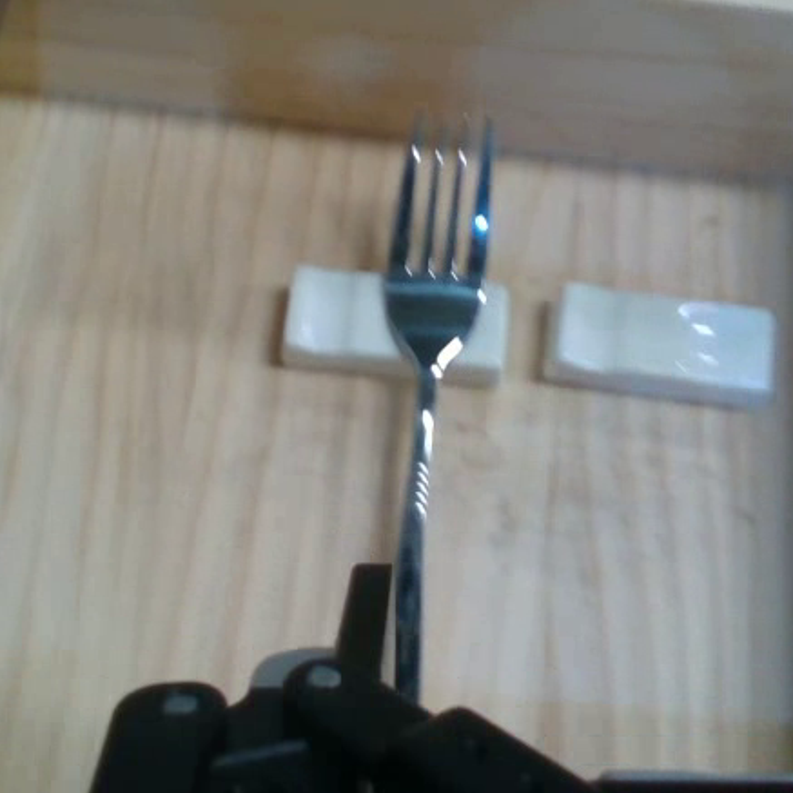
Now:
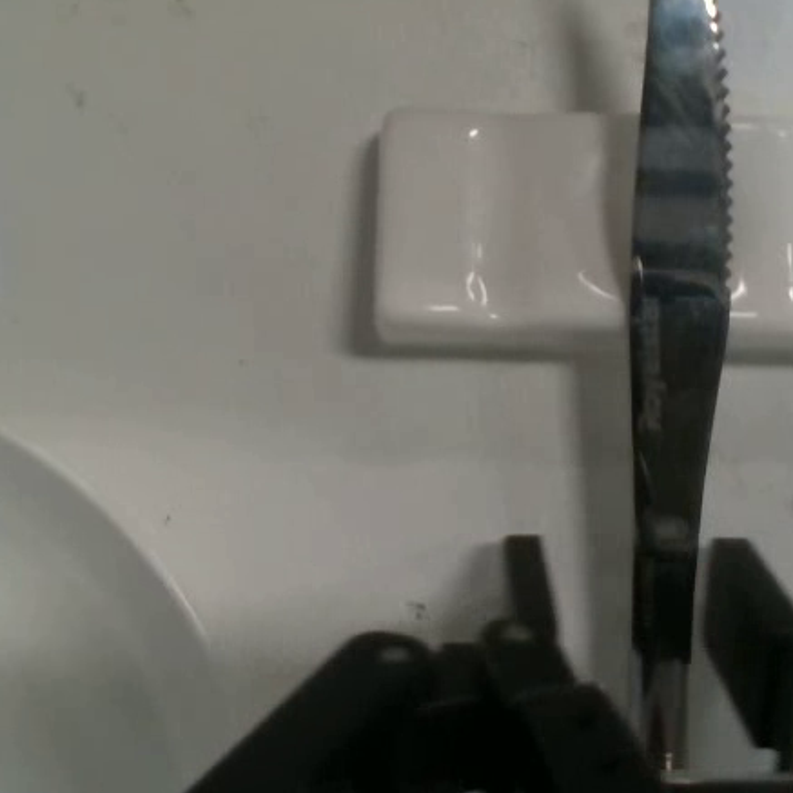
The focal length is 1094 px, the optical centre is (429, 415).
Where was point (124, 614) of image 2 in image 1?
out of view
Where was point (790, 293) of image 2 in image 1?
out of view
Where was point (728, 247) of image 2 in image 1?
out of view
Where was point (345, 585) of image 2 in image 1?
out of view
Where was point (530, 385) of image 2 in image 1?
out of view
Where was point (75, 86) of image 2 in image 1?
out of view
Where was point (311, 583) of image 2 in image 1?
out of view
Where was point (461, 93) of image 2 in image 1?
out of view
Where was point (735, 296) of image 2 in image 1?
out of view
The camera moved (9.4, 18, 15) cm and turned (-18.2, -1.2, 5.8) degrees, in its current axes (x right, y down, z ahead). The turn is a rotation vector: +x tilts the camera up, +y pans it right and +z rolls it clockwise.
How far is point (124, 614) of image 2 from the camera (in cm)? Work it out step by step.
Match in image 1: out of view, so can't triangulate
Estimated depth ≈ 18.8 cm
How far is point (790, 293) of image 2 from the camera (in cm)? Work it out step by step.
Match in image 1: out of view, so can't triangulate
Estimated depth ≈ 19.4 cm
